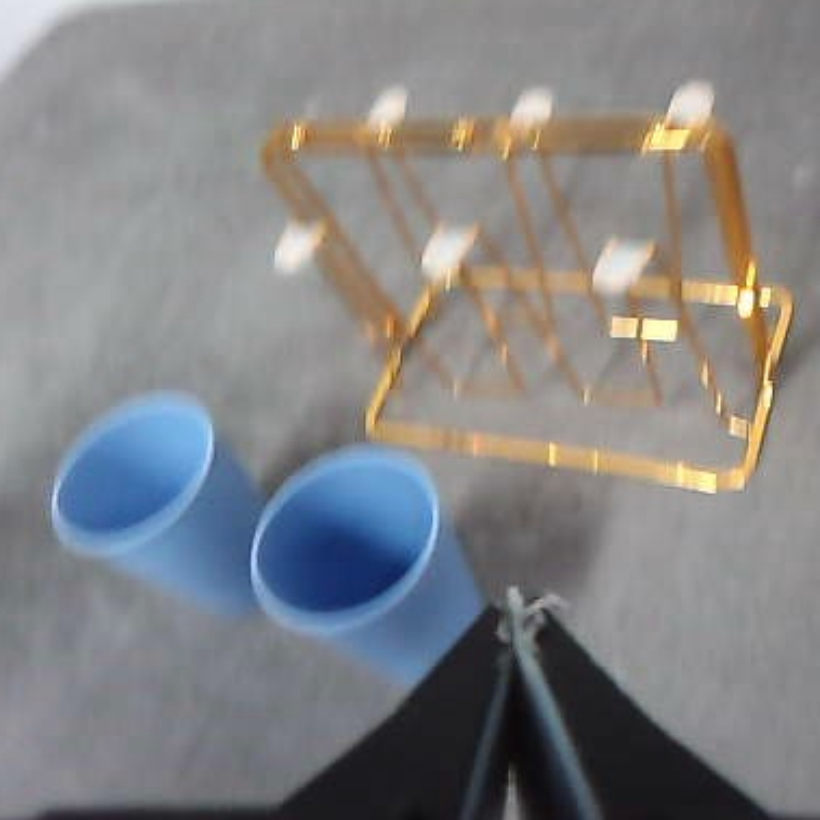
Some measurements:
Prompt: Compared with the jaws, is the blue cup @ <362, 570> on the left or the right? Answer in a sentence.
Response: To center on the blue cup @ <362, 570>, the arm must translate left.

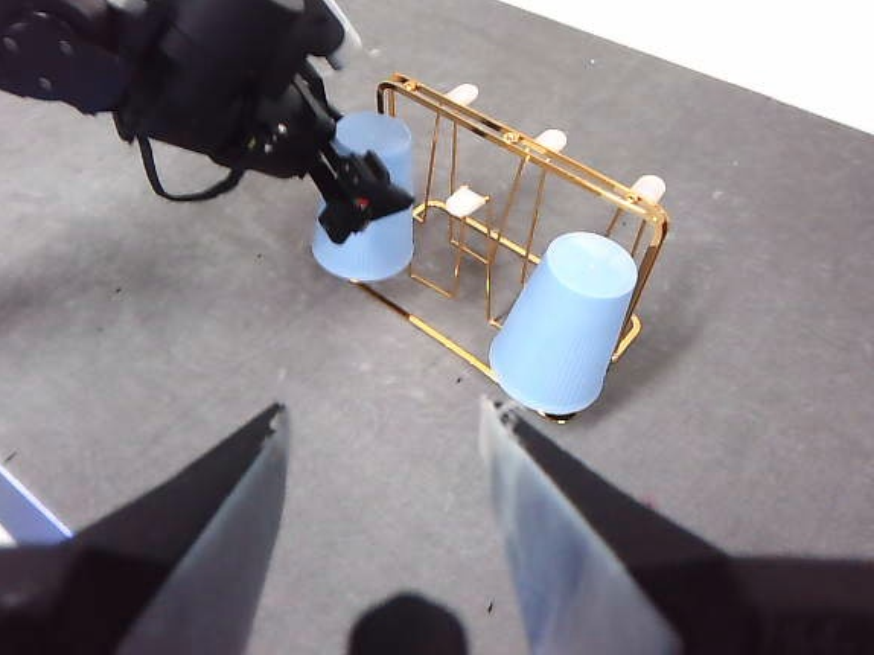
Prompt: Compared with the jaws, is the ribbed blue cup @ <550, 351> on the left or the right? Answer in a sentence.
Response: To center on the ribbed blue cup @ <550, 351>, the arm must translate right.

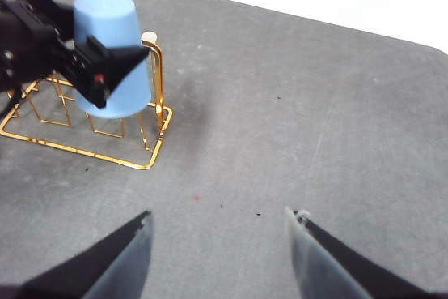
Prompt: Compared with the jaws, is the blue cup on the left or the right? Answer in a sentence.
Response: To center on the blue cup, the arm must translate left.

